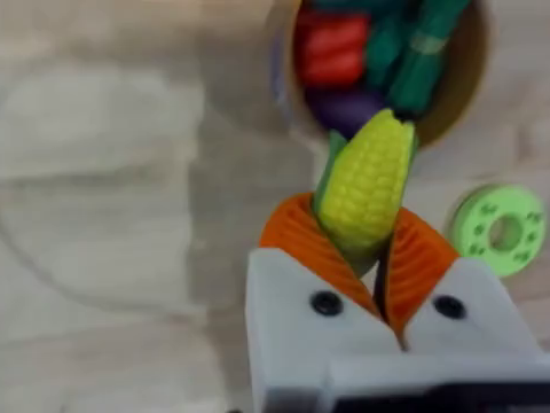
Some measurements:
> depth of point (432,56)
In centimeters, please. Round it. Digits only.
31
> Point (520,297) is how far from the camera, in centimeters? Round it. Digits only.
45
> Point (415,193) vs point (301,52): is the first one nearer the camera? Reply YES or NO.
NO
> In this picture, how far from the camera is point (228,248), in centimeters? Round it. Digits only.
38
